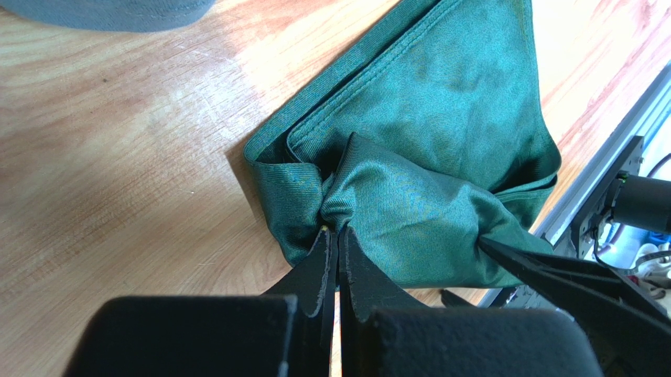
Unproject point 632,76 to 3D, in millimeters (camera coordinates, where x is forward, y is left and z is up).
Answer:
(400, -347, 138)

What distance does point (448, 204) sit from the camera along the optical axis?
0.190 metres

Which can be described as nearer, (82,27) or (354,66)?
(82,27)

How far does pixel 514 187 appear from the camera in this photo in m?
0.257

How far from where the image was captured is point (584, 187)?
0.387 m

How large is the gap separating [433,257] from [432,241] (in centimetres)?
1.2

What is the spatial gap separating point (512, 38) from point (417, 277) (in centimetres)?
16.6

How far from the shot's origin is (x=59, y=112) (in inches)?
3.73

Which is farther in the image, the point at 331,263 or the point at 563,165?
the point at 563,165

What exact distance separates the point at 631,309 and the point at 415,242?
0.340ft

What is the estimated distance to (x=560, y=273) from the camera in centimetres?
20.2

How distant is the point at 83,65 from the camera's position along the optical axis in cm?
9.5

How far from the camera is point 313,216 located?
140mm

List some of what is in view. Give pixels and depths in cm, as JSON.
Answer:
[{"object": "napkin", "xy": [441, 133], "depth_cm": 20.0}, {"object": "wooden table", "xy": [118, 157], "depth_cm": 10.6}]

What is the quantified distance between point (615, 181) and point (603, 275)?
0.275 meters

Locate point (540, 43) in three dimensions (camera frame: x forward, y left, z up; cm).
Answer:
(24.9, -14.8, 11.0)

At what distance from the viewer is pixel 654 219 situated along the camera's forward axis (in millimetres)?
386

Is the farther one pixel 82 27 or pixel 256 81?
pixel 256 81
